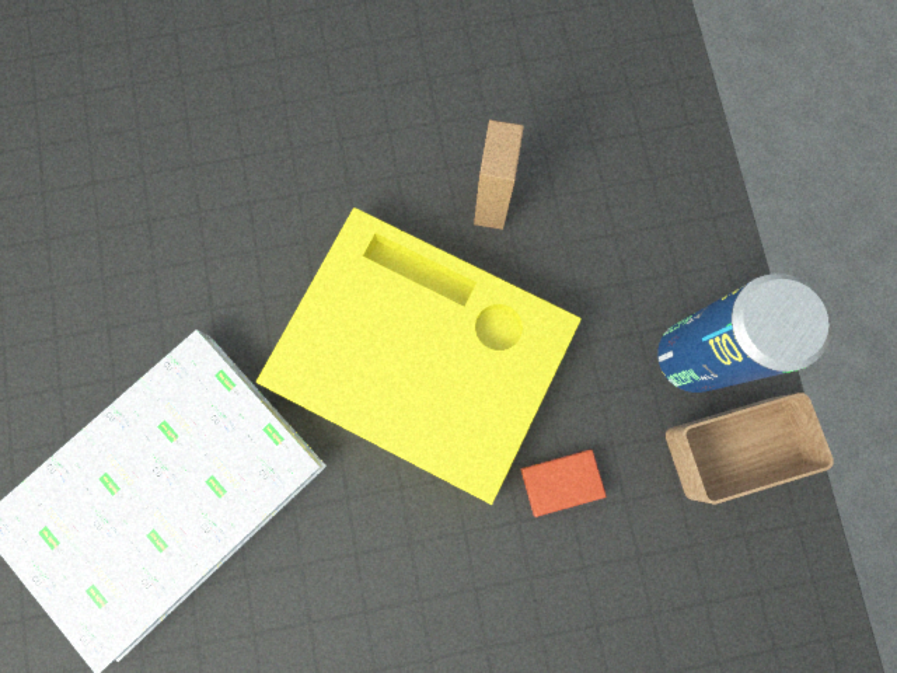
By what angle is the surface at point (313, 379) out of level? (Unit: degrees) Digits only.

0

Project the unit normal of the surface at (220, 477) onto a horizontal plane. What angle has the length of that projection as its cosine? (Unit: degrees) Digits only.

90

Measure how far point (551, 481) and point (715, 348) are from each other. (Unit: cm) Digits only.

14.4

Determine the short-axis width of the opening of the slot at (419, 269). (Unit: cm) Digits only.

2.0

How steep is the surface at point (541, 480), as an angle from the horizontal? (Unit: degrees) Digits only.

0

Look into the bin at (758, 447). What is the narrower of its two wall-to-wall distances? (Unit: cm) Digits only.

4.9

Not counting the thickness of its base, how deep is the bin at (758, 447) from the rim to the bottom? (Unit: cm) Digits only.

3.4

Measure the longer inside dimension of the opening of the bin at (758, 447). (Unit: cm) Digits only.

8.6

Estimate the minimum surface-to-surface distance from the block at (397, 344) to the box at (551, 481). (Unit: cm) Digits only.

1.0

